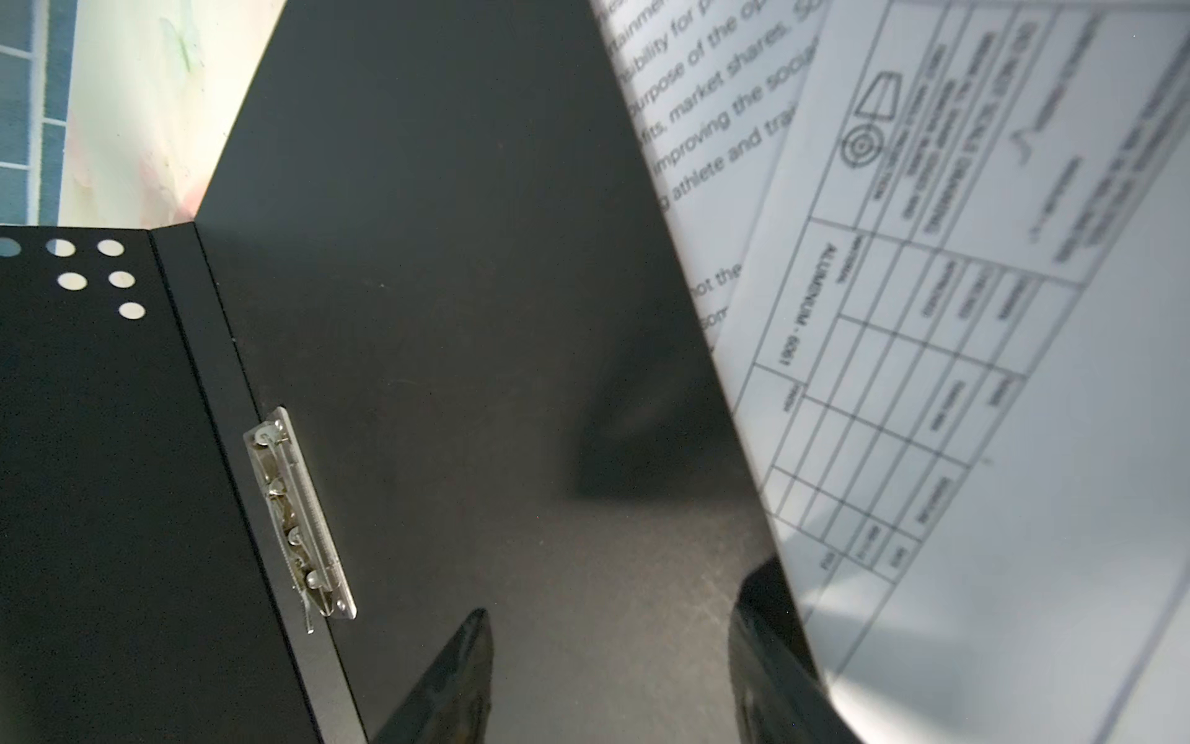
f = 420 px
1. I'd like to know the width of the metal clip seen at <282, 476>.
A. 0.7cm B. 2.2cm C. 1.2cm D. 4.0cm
B
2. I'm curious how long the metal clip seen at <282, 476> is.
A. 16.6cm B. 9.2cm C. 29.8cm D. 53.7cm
B
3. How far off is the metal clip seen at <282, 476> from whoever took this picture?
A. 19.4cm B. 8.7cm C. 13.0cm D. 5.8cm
A
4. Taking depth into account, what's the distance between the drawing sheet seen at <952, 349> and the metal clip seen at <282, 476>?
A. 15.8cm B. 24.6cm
B
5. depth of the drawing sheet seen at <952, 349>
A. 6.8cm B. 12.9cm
A
